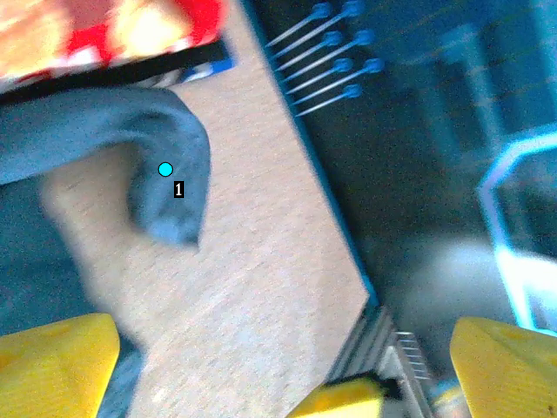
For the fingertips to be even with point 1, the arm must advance 8.0in.
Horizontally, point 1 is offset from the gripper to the left.
